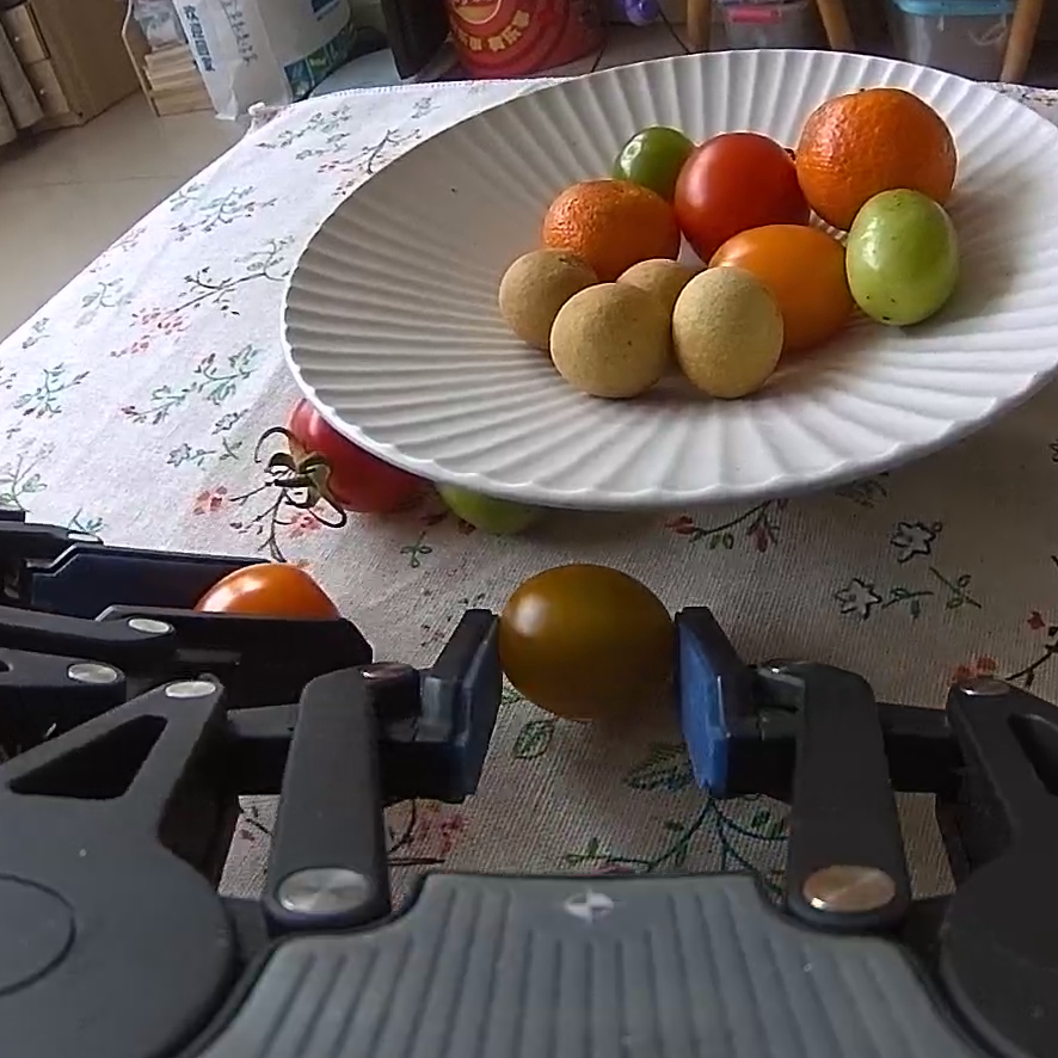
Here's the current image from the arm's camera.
the orange tomato at (801, 262) depth value: 200 mm
width of the yellowish fruit at (727, 327) in scene: 24 mm
the red tomato at (742, 182) distance to camera: 223 mm
camera proximity the yellowish fruit at (727, 327) vs the white ribbed plate: The yellowish fruit
